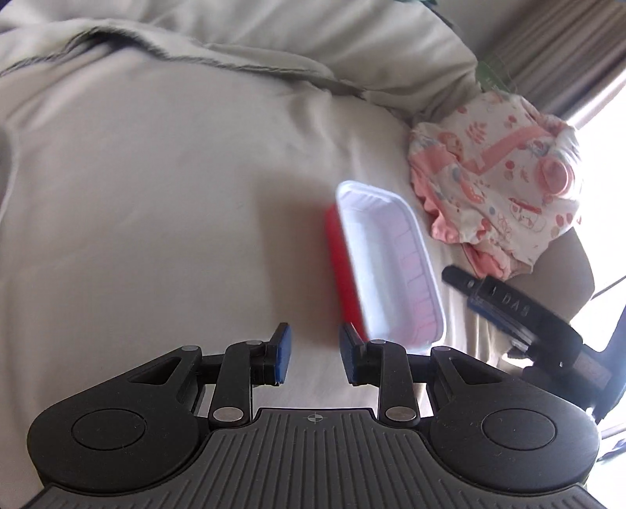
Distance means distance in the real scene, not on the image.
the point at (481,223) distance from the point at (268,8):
511 mm.
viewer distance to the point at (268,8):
347 mm.
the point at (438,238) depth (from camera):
415 mm.
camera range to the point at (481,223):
439 mm.
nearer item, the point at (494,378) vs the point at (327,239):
The point at (494,378).
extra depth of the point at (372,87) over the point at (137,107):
329 mm.
